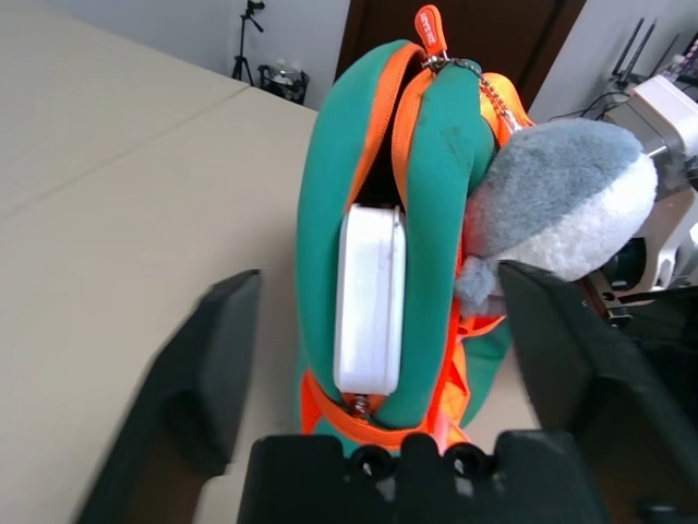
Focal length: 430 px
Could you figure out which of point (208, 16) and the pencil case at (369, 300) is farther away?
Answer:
Point (208, 16).
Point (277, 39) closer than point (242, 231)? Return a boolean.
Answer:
False
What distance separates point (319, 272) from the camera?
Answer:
194 mm.
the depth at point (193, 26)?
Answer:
1989 mm.
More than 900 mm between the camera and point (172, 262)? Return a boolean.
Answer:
False
